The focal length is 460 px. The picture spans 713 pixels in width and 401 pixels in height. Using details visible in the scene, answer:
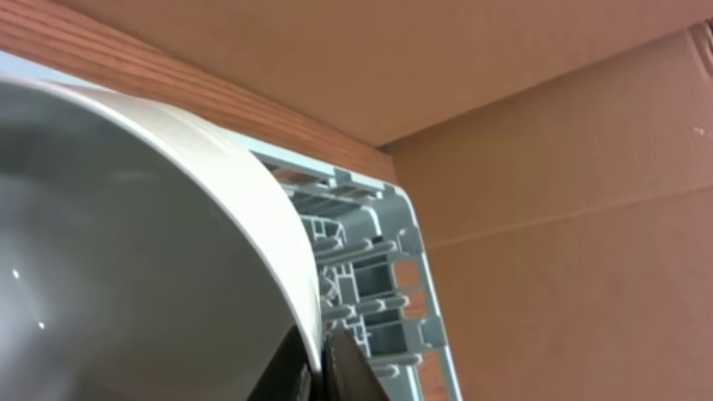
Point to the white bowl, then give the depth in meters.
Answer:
[82, 242], 0.134 meters

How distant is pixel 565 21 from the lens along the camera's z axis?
485 mm

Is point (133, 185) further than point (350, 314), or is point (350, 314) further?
point (350, 314)

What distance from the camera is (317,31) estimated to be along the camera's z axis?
41.7cm

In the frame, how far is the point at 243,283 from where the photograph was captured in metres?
0.13

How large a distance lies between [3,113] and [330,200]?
13.73 inches

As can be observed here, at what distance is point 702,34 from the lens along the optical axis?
0.57m

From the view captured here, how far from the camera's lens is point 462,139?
703 millimetres

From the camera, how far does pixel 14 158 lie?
0.11 m

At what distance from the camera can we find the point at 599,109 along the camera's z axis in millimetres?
615

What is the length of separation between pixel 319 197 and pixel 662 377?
18.77 inches

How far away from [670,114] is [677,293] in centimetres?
21.4

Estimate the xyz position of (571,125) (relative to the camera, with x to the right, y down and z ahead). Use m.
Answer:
(0.285, -0.100, 0.630)

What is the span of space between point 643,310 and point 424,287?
300 mm

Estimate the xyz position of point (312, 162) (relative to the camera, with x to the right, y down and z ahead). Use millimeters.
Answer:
(-35, -29, 351)

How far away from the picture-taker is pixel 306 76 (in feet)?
1.59

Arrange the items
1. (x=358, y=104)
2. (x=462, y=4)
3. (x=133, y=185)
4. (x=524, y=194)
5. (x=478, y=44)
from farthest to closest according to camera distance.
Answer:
(x=524, y=194) > (x=358, y=104) > (x=478, y=44) > (x=462, y=4) > (x=133, y=185)

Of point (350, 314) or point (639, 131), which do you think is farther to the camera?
point (639, 131)
